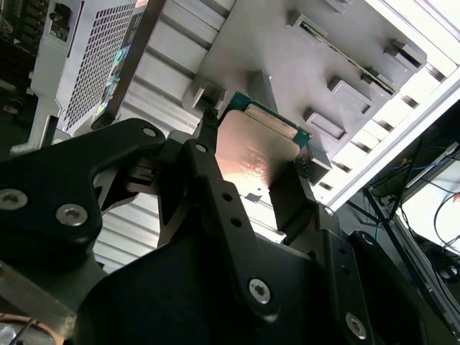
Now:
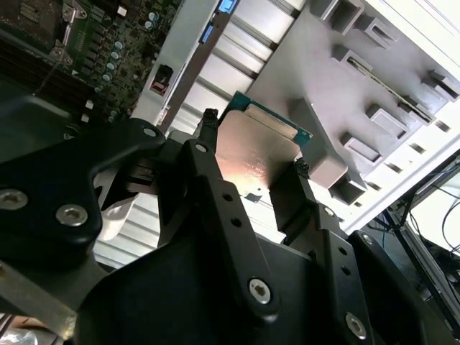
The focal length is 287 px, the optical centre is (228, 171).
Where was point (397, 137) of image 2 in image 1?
[362, 112]
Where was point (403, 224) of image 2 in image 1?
[392, 218]
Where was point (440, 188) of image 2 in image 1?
[431, 182]
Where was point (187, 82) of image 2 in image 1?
[137, 53]
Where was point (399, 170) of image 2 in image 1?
[369, 150]
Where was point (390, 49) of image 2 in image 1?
[346, 14]
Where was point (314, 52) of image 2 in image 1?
[268, 18]
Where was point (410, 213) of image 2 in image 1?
[400, 208]
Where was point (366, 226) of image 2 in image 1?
[358, 221]
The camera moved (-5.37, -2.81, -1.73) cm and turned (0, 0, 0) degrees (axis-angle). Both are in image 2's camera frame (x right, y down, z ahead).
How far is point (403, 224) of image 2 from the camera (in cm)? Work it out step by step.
Same point in image 1: (392, 218)
Lens distortion: small
With the camera's turn undone = (392, 218) rotated by (0, 0, 0) degrees = (392, 218)
Shift in x = 392 - 403 = -11 px
Pixels from centre = 392 - 228 = 164 px
Depth = (focal length * move right - pixels from centre * move ahead) / shift = (287 * (-5.37) - 164 * (-1.73)) / (-11) = (-1541.19 - (-283.72)) / (-11) = -1257.47 / (-11) = 114.3 cm
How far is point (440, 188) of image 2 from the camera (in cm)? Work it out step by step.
Same point in image 1: (431, 182)
Lens distortion: small
With the camera's turn undone = (431, 182) rotated by (0, 0, 0) degrees = (431, 182)
Shift in x = 431 - 440 = -9 px, too small to triangulate
Depth by eye: about 128.7 cm
